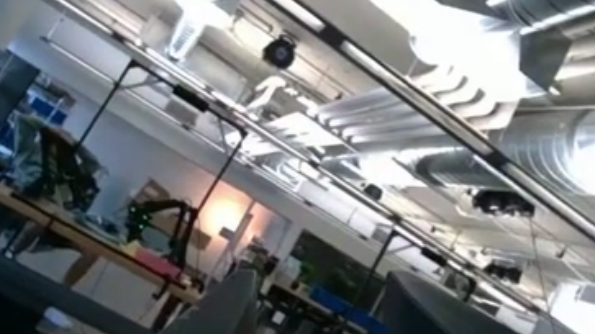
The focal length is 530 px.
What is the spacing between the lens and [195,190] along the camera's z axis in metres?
4.471

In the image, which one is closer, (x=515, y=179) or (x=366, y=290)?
(x=515, y=179)

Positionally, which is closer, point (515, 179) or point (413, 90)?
point (413, 90)

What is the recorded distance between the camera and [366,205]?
5.346 meters

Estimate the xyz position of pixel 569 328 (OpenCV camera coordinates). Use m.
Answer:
(2.524, 1.501, 4.886)

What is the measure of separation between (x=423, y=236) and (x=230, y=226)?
6.277ft

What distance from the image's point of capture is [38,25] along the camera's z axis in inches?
169.88

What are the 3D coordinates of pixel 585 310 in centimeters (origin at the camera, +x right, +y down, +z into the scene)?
(267.2, 133.2, 489.4)

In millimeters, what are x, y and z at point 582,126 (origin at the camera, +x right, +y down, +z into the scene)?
(1628, -225, 3095)

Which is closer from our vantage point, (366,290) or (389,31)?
(389,31)

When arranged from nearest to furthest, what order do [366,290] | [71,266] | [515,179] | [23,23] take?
[71,266] < [515,179] < [23,23] < [366,290]

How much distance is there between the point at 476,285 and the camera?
17.173 feet

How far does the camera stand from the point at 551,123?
3338 millimetres

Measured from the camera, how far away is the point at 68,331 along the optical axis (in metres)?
2.886

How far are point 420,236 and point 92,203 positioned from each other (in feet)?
10.681

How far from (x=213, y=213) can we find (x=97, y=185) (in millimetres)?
1728

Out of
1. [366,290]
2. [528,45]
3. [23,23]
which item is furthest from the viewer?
[366,290]

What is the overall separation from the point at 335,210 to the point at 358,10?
253.7 centimetres

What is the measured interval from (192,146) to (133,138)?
490 millimetres

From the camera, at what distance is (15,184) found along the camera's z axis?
292.8 centimetres

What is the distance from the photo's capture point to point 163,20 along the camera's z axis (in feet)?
15.504

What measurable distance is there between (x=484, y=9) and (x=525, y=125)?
142.0 cm

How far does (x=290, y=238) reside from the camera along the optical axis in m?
4.982
